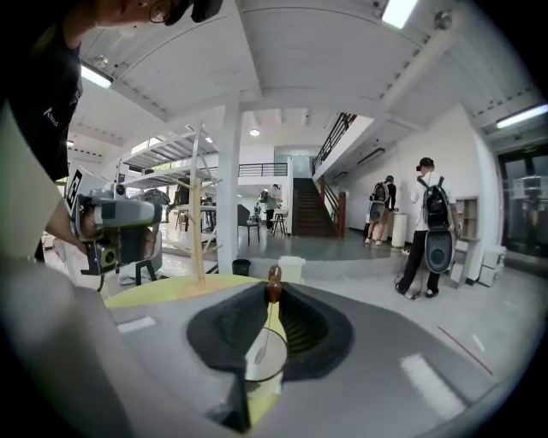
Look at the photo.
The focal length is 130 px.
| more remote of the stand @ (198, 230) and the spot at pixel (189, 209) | the spot at pixel (189, 209) |
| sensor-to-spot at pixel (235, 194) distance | 6 feet |
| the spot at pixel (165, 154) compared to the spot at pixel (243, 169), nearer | the spot at pixel (165, 154) |
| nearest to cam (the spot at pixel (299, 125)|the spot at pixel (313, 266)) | the spot at pixel (313, 266) |
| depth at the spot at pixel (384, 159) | 10 feet |
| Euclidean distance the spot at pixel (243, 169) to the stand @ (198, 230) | 27 feet |
